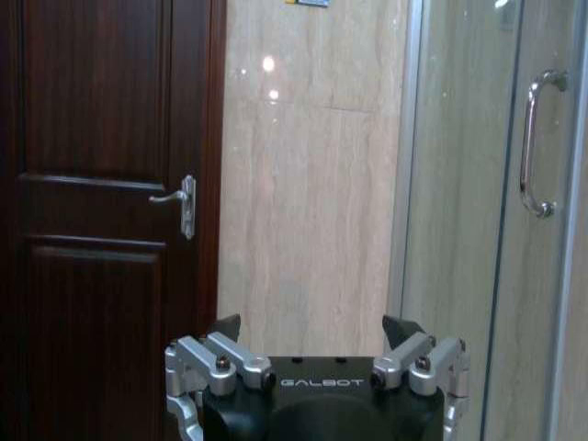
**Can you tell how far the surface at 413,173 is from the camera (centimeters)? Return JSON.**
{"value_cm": 86.9}

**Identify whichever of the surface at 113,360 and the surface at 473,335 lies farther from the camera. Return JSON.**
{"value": "surface at 113,360"}

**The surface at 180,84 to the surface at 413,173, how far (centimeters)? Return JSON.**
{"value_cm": 74.6}

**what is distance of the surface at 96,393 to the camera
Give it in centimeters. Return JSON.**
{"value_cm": 96.9}

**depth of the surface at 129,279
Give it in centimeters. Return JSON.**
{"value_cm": 95.3}

